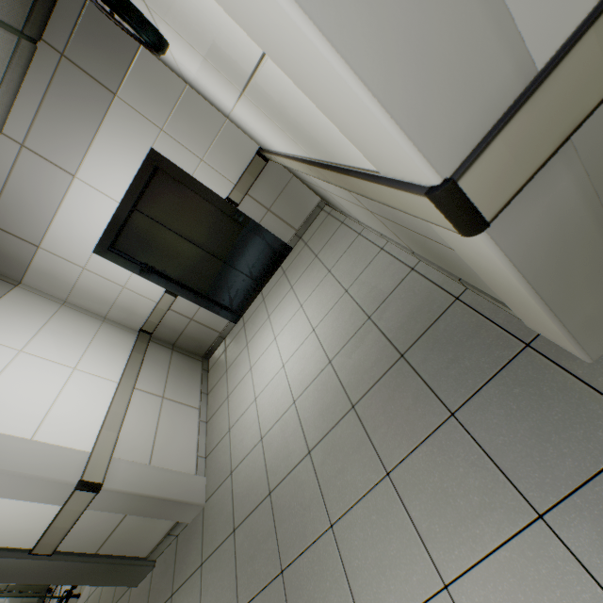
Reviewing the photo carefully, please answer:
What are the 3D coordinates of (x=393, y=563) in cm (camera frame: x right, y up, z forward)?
(45, -127, 146)

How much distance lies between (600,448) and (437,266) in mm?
1196

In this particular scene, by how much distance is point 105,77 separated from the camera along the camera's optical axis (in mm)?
3094

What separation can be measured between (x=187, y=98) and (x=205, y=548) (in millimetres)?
4492

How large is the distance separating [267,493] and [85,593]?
14.2ft

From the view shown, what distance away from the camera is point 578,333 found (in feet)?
3.70

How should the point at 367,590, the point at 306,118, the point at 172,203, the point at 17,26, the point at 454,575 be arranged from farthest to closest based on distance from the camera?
the point at 172,203 → the point at 17,26 → the point at 367,590 → the point at 454,575 → the point at 306,118

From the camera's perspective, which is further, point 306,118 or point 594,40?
point 306,118

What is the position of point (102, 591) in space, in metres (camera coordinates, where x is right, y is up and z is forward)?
(-2.58, -3.75, 3.90)

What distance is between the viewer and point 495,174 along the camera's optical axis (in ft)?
2.34

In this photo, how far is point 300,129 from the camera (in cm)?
135

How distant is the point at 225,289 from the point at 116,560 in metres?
3.26

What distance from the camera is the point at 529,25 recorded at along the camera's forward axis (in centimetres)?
63

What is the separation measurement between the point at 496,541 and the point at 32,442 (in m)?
3.26

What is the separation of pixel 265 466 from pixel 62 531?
74.2 inches

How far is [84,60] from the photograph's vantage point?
3.00 m

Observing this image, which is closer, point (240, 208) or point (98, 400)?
point (98, 400)

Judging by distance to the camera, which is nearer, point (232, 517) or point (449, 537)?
point (449, 537)

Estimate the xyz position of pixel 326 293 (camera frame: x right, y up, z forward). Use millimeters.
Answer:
(258, 83, 3117)

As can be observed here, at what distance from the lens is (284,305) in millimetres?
3754

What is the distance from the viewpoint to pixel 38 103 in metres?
3.06

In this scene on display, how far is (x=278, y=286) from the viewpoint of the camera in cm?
417

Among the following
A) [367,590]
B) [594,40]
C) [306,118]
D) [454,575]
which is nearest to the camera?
[594,40]
